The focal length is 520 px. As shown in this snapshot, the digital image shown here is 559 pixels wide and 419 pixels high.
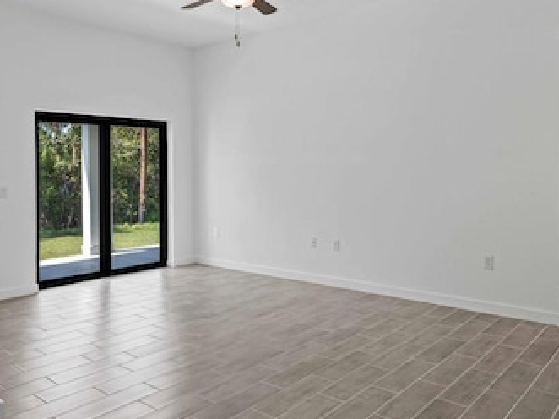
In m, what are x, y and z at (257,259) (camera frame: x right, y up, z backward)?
(-0.28, -0.62, -6.79)

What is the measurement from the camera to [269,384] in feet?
11.1

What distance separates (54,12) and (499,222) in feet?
16.6

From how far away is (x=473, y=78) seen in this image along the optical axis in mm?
4782

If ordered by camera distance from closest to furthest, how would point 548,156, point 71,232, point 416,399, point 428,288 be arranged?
point 416,399 < point 548,156 < point 428,288 < point 71,232

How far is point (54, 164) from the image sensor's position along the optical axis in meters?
6.11

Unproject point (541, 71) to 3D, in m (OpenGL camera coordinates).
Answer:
(2.26, 1.19, -4.40)

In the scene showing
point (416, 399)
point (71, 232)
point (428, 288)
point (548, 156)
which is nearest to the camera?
point (416, 399)

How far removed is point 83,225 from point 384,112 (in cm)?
383

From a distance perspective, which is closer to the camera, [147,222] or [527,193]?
[527,193]

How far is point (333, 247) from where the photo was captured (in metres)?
5.98

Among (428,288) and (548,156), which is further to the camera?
(428,288)

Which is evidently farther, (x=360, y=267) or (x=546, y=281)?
(x=360, y=267)

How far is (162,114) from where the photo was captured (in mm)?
7009

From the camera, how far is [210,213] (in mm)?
7326

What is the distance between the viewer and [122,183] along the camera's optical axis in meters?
6.77

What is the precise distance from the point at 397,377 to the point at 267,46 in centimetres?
440

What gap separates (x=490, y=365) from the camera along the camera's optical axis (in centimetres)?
362

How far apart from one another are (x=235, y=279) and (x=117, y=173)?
203 centimetres

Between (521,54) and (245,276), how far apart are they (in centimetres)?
398

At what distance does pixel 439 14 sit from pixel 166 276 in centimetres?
440

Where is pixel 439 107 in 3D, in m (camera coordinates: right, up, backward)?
(1.57, 1.01, -5.01)

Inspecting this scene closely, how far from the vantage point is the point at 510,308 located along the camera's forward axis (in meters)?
4.70
